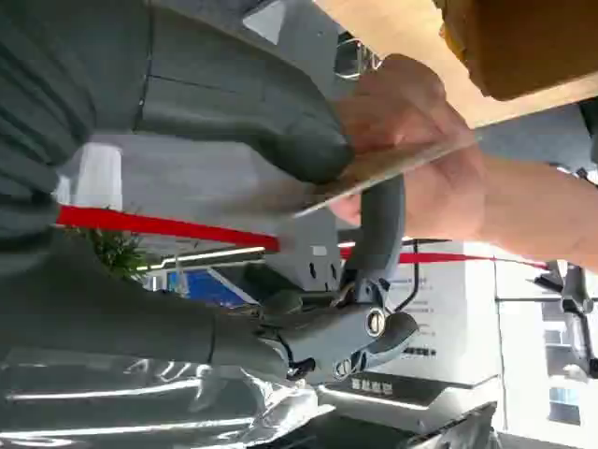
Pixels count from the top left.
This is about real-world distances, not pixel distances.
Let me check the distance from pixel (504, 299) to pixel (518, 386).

0.98 metres

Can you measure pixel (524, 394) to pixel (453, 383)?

0.81 metres

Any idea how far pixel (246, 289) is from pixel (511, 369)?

4.28 metres

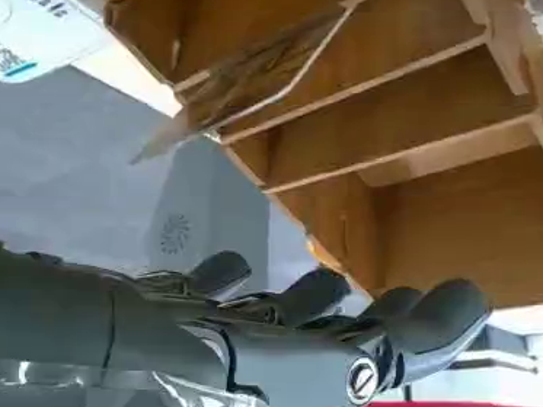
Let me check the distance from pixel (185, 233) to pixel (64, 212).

1.49 metres

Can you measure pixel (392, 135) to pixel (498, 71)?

0.04 metres

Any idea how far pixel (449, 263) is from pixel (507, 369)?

4.98 metres

